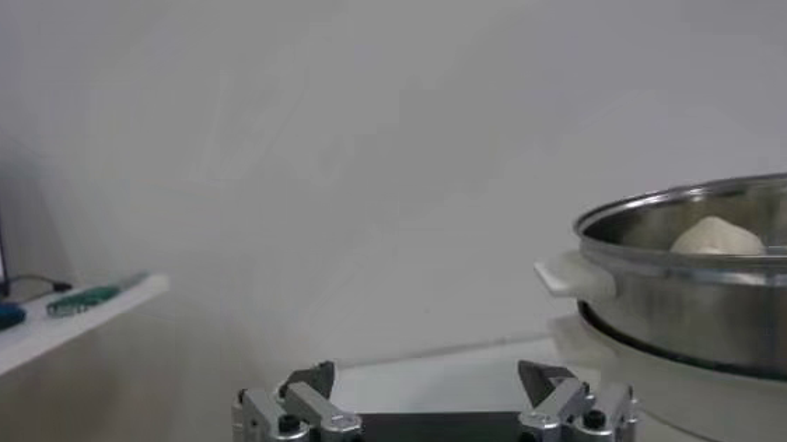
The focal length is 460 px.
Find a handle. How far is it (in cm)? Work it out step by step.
Pixel: (572, 277)
Endpoints: (538, 275), (611, 275)
Size in pixels = 611 − 538 = 73 px
True size ≈ 5.7 cm
Distance = focal length × true size / size in pixels = 460 × 5.7 / 73 = 35.9 cm
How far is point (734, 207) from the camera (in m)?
0.468
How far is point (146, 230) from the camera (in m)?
0.704
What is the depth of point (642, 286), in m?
0.305
